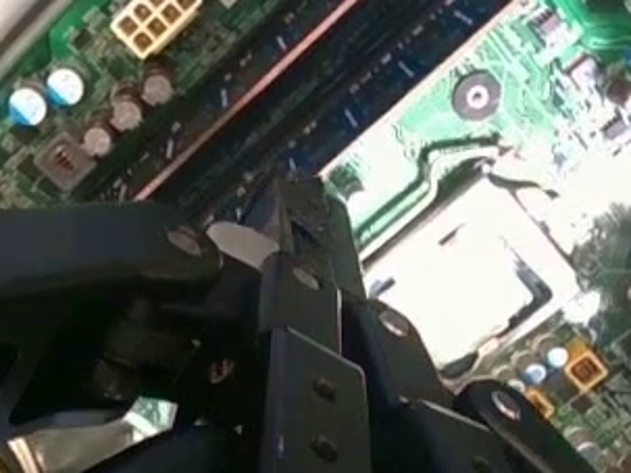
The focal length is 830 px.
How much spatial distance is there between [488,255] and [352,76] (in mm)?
63

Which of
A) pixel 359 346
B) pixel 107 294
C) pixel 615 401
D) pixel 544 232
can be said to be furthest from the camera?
pixel 615 401

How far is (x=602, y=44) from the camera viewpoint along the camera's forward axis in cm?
20.0

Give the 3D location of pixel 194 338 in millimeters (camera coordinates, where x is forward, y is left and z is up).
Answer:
(106, 16, -13)

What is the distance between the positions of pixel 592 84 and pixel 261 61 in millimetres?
86

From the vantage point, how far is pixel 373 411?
4.20 inches

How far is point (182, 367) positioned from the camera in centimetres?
10.8

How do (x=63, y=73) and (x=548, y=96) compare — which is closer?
(x=63, y=73)

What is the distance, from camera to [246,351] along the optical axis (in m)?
0.101

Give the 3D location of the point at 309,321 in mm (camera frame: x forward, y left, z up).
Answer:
(107, 1, -11)

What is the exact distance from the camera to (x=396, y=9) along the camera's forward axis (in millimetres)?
185

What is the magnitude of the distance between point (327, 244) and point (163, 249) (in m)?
0.038

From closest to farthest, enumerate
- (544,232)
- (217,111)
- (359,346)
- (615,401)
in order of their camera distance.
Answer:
1. (359,346)
2. (217,111)
3. (544,232)
4. (615,401)

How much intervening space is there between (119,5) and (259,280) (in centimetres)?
9.3

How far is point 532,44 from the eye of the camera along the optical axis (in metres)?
0.198

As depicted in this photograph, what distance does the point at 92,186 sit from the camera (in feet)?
0.627

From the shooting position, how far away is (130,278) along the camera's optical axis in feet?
0.316

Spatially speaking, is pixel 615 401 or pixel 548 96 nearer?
pixel 548 96

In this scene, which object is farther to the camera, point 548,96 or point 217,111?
point 548,96

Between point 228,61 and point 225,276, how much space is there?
8.3cm

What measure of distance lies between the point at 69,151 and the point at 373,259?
0.263ft

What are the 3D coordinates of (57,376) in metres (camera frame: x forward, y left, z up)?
(0.100, 0.032, -0.017)

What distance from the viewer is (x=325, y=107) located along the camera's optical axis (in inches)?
7.28
